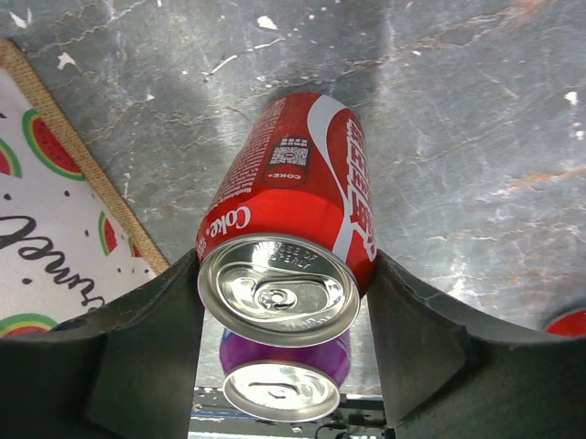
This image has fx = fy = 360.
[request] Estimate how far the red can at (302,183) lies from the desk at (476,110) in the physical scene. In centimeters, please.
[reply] Close to 12.9 cm.
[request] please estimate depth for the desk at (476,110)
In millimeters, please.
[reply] The camera is 191 mm from the desk at (476,110).
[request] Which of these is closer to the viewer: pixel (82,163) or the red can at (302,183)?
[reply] The red can at (302,183), it seems.
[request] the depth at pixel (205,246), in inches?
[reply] About 4.6 in from the camera.
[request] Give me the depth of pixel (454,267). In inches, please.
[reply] 10.4 in from the camera.
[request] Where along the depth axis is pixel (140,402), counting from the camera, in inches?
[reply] I'd say 3.0 in.
